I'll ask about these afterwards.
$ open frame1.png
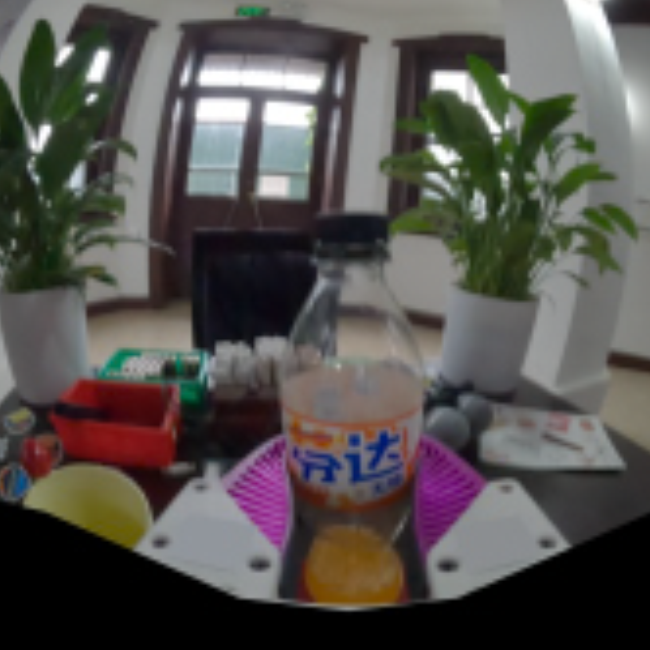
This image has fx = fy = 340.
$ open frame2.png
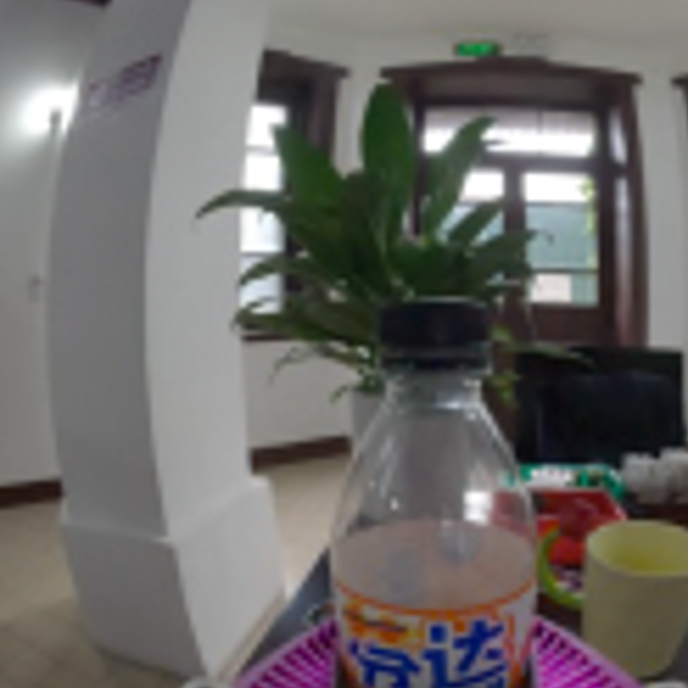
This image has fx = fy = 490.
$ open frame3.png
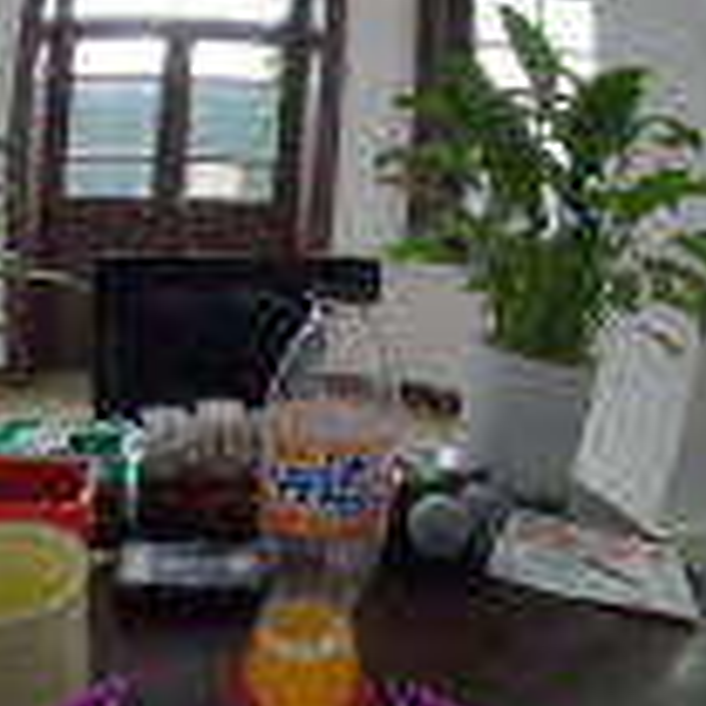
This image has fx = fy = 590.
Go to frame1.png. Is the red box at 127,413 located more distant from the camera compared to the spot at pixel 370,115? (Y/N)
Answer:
N
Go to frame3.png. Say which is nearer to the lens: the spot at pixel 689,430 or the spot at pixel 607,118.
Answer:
The spot at pixel 607,118
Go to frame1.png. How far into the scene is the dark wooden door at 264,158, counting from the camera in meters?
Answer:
3.28 m
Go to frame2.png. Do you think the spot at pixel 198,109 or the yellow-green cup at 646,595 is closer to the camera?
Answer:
The yellow-green cup at 646,595
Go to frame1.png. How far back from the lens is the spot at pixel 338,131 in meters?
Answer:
2.93 m
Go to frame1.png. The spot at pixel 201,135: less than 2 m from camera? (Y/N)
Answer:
N
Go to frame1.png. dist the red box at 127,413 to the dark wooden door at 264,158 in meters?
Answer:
3.49 m
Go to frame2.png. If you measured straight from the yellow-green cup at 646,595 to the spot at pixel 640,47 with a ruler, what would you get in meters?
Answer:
4.24 m
